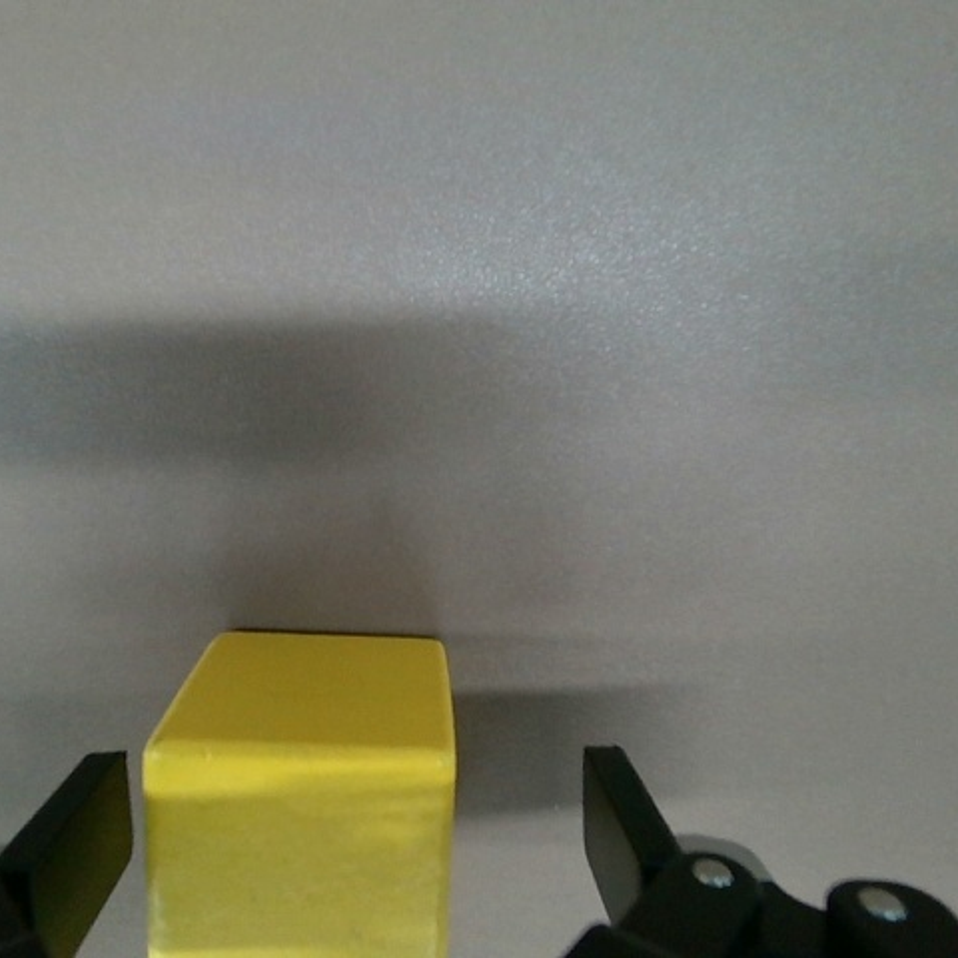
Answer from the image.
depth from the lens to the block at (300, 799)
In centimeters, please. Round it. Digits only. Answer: 12
